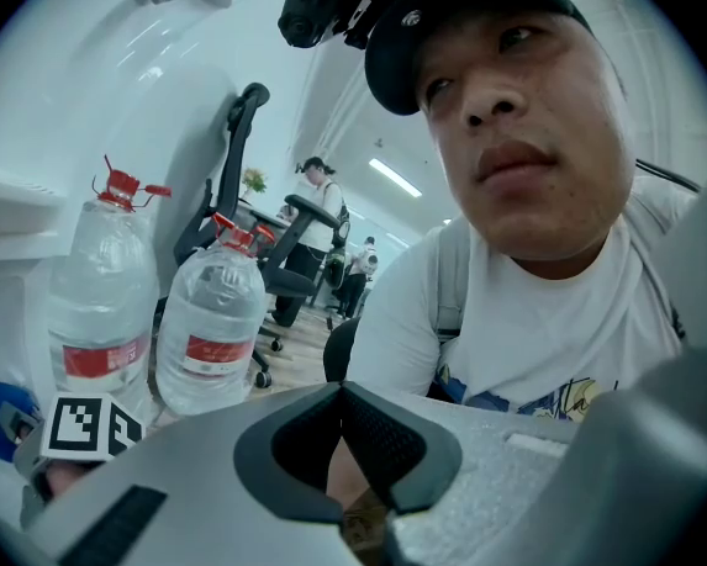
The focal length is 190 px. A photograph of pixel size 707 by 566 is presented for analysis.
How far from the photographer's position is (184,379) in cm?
29.9

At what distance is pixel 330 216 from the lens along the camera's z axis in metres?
0.676

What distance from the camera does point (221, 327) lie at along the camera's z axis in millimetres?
343

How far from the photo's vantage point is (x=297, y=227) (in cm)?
61.8

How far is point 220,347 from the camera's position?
1.114ft

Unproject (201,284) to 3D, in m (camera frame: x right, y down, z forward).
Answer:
(-0.317, 0.002, 0.319)

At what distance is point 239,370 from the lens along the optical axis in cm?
38.1

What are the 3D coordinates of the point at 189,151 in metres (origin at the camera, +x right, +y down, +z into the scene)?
(-0.552, -0.460, 0.417)

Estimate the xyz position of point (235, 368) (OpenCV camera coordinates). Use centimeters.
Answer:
(-28.0, 20.4, 36.8)

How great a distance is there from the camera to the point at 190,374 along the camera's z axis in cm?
30.3

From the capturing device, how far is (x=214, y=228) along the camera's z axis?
457mm

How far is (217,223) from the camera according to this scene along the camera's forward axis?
0.443m

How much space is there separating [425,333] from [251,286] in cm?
37.5
